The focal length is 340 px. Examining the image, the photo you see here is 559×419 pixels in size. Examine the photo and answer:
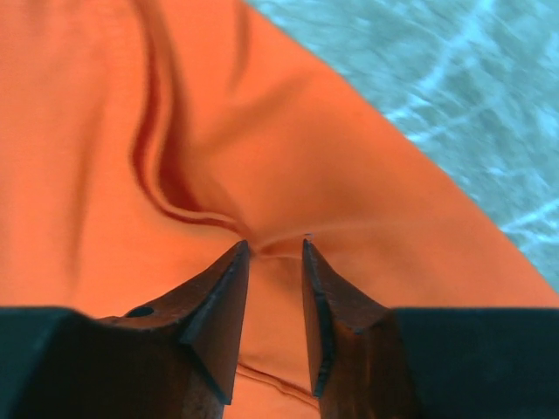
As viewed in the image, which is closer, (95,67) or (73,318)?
(73,318)

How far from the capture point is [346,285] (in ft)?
0.32

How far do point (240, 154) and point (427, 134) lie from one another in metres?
0.10

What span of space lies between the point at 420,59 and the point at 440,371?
0.16 metres

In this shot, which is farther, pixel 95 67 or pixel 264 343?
pixel 264 343

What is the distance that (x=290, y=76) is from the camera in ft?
0.48

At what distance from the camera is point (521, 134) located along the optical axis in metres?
0.18

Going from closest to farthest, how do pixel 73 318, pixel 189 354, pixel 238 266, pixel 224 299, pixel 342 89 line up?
pixel 73 318
pixel 189 354
pixel 224 299
pixel 238 266
pixel 342 89

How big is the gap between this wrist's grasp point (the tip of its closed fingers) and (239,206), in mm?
30

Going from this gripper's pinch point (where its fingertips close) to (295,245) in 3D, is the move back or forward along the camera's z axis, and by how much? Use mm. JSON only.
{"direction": "forward", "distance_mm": 29}

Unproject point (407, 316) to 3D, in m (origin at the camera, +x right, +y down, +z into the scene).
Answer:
(0.012, 0.011, 0.034)

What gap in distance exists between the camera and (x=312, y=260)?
0.389 ft

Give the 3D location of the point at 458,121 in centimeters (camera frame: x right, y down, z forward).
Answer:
(8.8, -4.4, 17.5)

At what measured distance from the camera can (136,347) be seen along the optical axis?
0.05m

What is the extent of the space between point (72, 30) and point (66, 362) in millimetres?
143

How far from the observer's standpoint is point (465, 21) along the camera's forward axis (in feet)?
0.52

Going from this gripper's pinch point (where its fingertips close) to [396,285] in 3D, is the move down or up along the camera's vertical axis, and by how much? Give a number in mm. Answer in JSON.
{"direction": "down", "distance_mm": 27}

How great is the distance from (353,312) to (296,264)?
0.367ft

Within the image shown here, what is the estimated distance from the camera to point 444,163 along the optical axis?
183 mm

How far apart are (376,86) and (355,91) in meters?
0.01

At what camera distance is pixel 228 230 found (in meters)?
0.17

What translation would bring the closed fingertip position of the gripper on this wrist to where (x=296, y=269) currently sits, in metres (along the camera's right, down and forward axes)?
(0.011, 0.015, 0.039)

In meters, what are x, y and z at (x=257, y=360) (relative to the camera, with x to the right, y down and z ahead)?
(-0.018, 0.094, 0.209)

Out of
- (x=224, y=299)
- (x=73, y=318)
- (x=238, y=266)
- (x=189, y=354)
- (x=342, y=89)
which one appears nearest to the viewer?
(x=73, y=318)

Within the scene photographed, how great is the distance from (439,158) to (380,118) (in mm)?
44

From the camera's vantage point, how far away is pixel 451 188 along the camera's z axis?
182mm

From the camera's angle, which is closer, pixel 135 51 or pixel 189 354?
pixel 189 354
